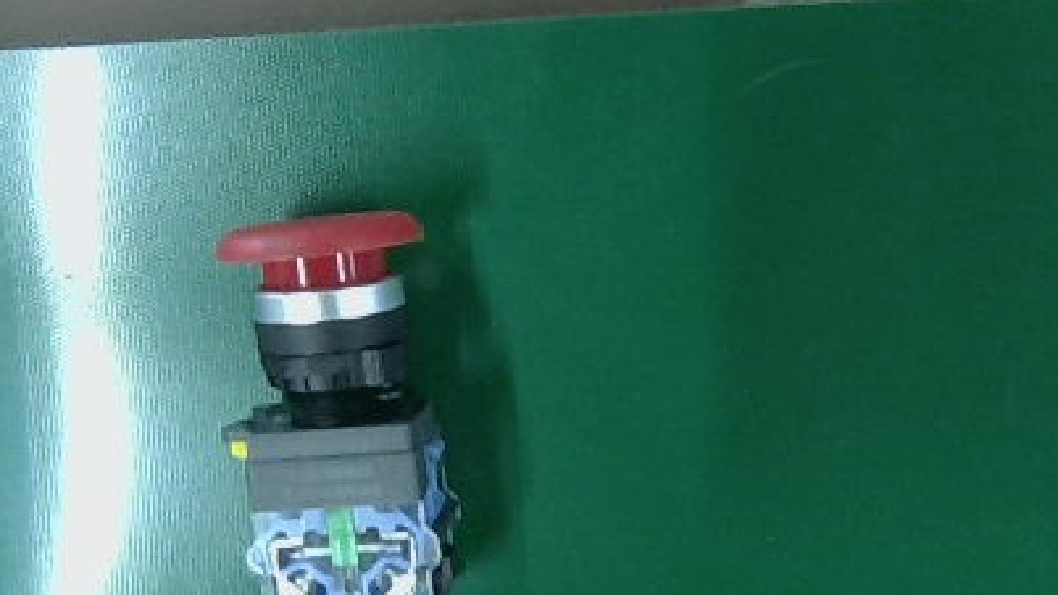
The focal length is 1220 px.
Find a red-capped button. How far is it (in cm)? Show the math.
Pixel: (327, 251)
Opposite edges: (317, 216), (324, 287)
Span in the image = sqrt((324 - 317)^2 + (287 - 216)^2) = 71 px
True span: about 1.4 cm
Depth = focal length * true span / span in the image = 1220 * 1.4 / 71 = 24.1 cm
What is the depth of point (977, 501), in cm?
25.0
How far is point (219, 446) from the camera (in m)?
0.263
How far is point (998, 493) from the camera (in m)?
0.250
